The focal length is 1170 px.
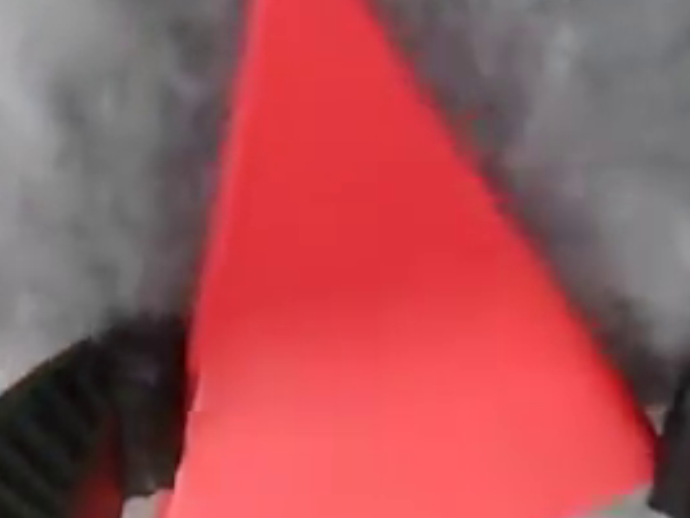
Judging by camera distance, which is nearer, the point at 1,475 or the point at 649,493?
the point at 1,475

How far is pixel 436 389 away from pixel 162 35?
0.140 ft

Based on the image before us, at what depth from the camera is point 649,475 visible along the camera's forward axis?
12.3cm

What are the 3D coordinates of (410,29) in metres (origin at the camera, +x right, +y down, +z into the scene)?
(0.006, -0.020, 0.103)

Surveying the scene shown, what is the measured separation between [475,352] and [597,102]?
26 millimetres

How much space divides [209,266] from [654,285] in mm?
43

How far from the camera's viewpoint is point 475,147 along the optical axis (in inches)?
4.28

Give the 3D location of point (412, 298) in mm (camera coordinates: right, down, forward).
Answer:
(6, 4, 110)

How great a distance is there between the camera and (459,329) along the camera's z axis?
0.367 feet

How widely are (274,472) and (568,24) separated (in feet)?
0.17

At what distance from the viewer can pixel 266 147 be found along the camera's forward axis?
4.14 inches

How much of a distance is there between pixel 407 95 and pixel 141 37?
24 mm

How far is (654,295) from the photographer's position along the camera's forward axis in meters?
0.12

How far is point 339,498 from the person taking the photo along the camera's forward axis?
4.76 inches

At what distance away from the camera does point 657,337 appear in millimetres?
120

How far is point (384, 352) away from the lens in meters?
0.11

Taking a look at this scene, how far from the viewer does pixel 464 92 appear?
10.6cm

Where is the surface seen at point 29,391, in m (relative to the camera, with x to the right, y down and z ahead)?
(-0.030, 0.012, 0.110)
